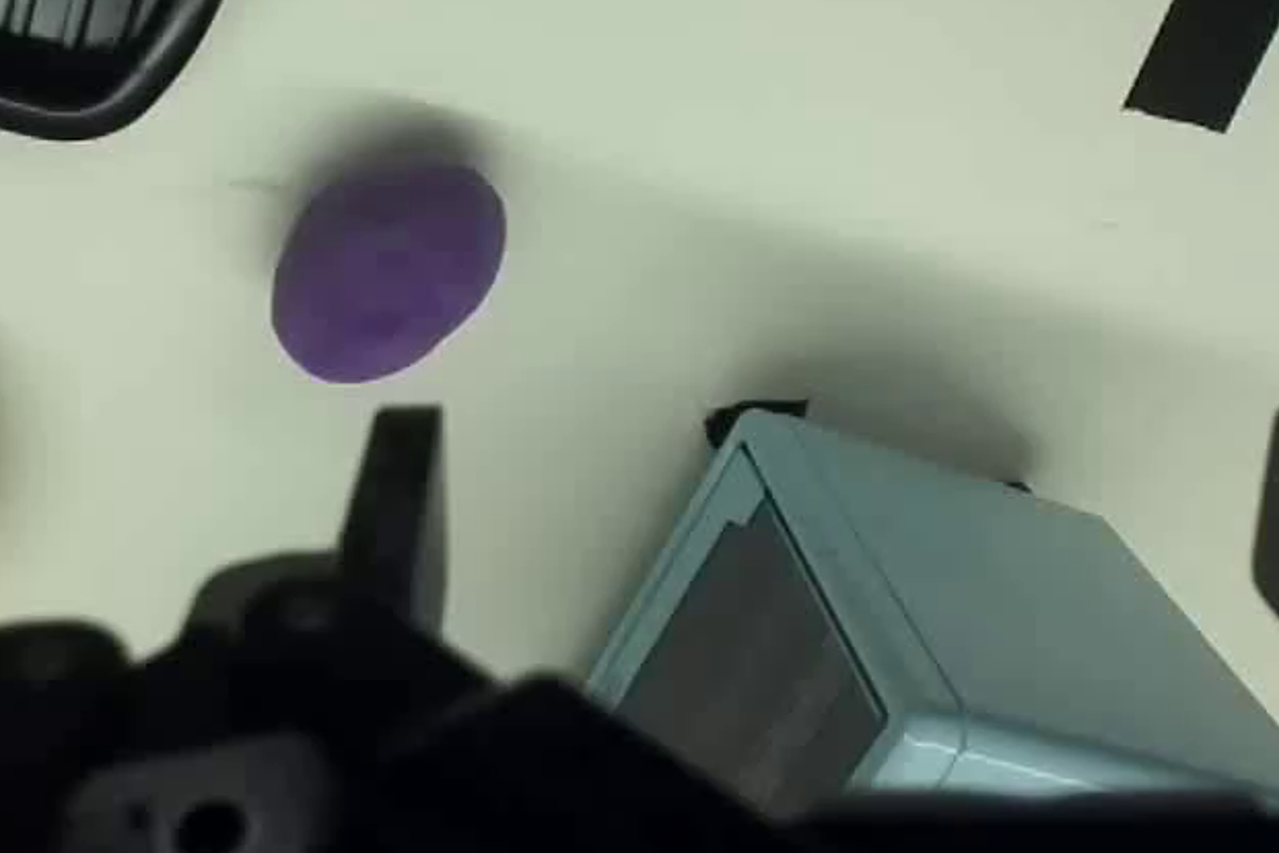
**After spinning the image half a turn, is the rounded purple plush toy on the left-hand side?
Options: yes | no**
no

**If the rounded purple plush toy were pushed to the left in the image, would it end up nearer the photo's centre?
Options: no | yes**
no

